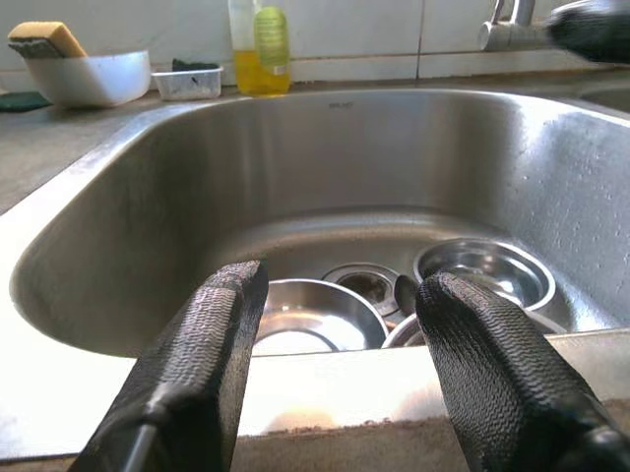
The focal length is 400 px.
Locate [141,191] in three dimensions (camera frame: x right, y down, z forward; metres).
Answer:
(-0.149, -0.038, 0.339)

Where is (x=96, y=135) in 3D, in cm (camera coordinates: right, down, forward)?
(-20.0, -9.2, 36.3)

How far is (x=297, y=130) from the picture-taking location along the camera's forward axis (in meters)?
0.519

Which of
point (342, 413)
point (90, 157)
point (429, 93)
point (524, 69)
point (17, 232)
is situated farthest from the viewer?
point (524, 69)

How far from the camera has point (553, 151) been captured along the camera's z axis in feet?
1.397

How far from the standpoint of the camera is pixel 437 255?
18.60 inches

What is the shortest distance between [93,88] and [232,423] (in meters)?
0.473

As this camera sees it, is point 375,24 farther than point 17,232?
Yes

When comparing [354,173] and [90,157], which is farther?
[354,173]

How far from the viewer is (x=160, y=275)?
35.6cm

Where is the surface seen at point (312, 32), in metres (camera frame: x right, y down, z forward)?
(-0.005, -0.270, 0.528)

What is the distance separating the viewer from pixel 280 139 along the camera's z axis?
517 millimetres

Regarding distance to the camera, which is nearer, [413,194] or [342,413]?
[342,413]

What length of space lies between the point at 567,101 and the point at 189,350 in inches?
19.47

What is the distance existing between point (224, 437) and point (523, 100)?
49.7 cm

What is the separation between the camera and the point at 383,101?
516 mm

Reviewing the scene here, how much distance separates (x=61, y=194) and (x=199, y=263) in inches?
8.87

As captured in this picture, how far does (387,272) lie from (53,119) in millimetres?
421

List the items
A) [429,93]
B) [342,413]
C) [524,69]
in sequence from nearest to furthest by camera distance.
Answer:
[342,413] < [429,93] < [524,69]

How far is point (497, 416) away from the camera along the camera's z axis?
66 millimetres

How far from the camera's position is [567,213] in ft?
1.362

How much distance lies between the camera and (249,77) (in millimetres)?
489

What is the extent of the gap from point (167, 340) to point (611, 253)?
419 millimetres
